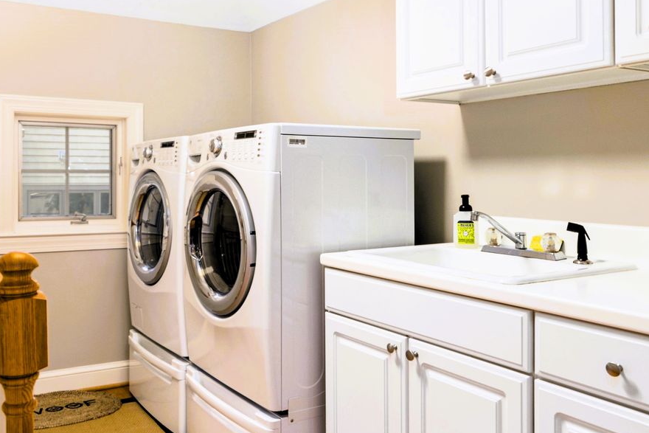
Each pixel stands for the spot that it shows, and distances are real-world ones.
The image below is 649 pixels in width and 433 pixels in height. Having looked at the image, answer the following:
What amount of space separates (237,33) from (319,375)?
2.31 meters

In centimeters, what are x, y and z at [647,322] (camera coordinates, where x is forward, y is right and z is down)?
(130, 61, 20)

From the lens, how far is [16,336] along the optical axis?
2.84ft

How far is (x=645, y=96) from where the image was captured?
196 centimetres

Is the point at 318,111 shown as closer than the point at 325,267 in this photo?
No

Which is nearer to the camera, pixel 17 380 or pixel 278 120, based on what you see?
pixel 17 380

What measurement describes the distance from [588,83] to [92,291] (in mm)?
2537

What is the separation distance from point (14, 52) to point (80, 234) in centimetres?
102

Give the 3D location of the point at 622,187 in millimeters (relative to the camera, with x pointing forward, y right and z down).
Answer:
(2033, 896, -100)

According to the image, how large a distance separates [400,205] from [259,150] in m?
0.64

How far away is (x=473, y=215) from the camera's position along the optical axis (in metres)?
2.40

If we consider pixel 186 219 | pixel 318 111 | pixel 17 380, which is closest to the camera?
pixel 17 380

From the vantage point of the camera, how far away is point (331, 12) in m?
3.09

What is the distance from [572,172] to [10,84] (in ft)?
8.46

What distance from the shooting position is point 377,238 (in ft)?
7.81

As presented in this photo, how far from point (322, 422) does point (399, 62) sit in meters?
1.33

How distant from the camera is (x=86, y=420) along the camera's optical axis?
2863 mm

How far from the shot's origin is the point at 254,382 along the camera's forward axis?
2201 mm

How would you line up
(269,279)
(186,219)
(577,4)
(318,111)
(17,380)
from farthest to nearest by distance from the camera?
(318,111), (186,219), (269,279), (577,4), (17,380)

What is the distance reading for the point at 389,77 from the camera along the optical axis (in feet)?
9.18

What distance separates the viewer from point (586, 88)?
210 cm

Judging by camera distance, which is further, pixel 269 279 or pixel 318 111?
pixel 318 111

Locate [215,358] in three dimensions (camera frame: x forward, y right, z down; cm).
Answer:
(243, -45, 56)
